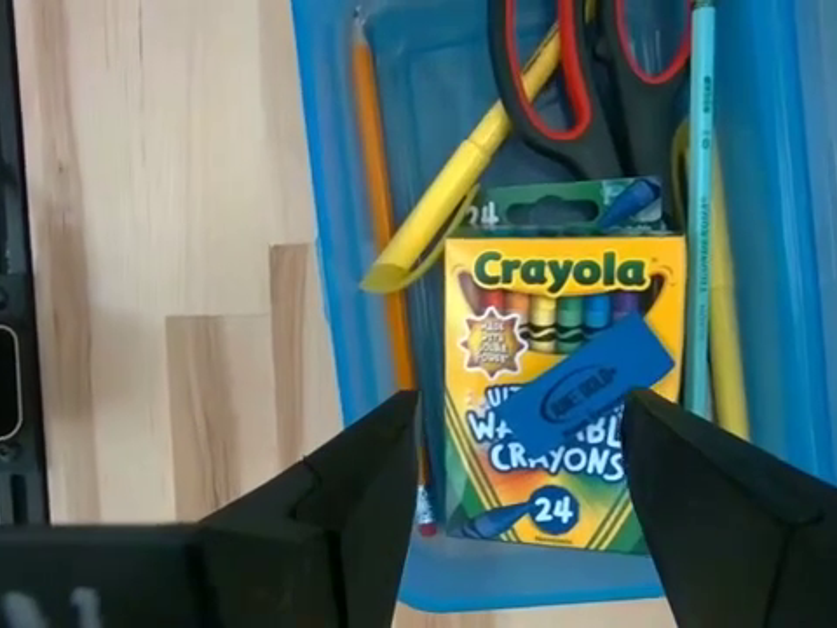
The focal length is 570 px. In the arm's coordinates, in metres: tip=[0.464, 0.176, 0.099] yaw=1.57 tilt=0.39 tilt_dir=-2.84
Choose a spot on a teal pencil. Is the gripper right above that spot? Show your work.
Teal pencil: pixel (703, 175)
Where the gripper would land: (530, 379)
Gap right in the picture ≈ 0.056 m
Gap up in the picture ≈ 0.065 m
Picture right, in the arm's axes = (cos(yaw), sin(yaw)) = (cos(1.57), sin(1.57)) = (0.001, 1.000)
Picture up, in the arm's axes = (-sin(yaw), cos(yaw)) = (-1.000, 0.001)
Move = gap right × picture right + gap up × picture up = 0.056 × (0.001, 1.000) + 0.065 × (-1.000, 0.001) = (-0.065, 0.056) m
Goal = tip + move = (0.464, 0.176) + (-0.065, 0.056) = (0.399, 0.232) m
Length of the move = √((-0.065)² + 0.056²) = 0.086 m
Lined up (within 0.02 m)? 0.086 ≥ 0.02, so no
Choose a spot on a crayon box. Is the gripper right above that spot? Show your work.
Crayon box: pixel (560, 278)
Where the gripper would land: (530, 379)
Gap right in the picture ≈ 0.009 m
Gap up in the picture ≈ 0.030 m
Picture right, in the arm's axes = (cos(yaw), sin(yaw)) = (cos(1.57), sin(1.57)) = (0.001, 1.000)
Picture up, in the arm's axes = (-sin(yaw), cos(yaw)) = (-1.000, 0.001)
Move = gap right × picture right + gap up × picture up = 0.009 × (0.001, 1.000) + 0.030 × (-1.000, 0.001) = (-0.030, 0.009) m
Goal = tip + move = (0.464, 0.176) + (-0.030, 0.009) = (0.434, 0.185) m
Length of the move = √((-0.030)² + 0.009²) = 0.031 m
Lined up (within 0.02 m)? 0.031 ≥ 0.02, so no
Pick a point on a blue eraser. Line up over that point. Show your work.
Blue eraser: pixel (593, 388)
Where the gripper would land: (530, 379)
Gap right in the picture ≈ 0.019 m
Gap up in the picture ≈ -0.002 m
Picture right, in the arm's axes = (cos(yaw), sin(yaw)) = (cos(1.57), sin(1.57)) = (0.001, 1.000)
Picture up, in the arm's axes = (-sin(yaw), cos(yaw)) = (-1.000, 0.001)
Move = gap right × picture right + gap up × picture up = 0.019 × (0.001, 1.000) + (-0.002) × (-1.000, 0.001) = (0.002, 0.019) m
Goal = tip + move = (0.464, 0.176) + (0.002, 0.019) = (0.466, 0.195) m
Length of the move = √(0.002² + 0.019²) = 0.019 m
Already lined up (within 0.02 m)? 0.019 < 0.02, so yes
